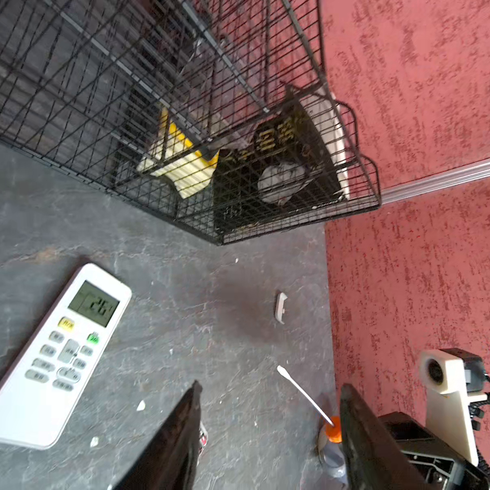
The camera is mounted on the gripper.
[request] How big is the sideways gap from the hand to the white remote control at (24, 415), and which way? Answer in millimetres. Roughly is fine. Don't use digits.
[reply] left by one hundred seventy-four millimetres
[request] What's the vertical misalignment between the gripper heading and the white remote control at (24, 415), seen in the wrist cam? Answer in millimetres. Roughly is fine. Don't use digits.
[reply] down by one hundred four millimetres
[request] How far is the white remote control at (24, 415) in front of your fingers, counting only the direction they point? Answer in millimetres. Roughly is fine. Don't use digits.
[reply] sixty-five millimetres
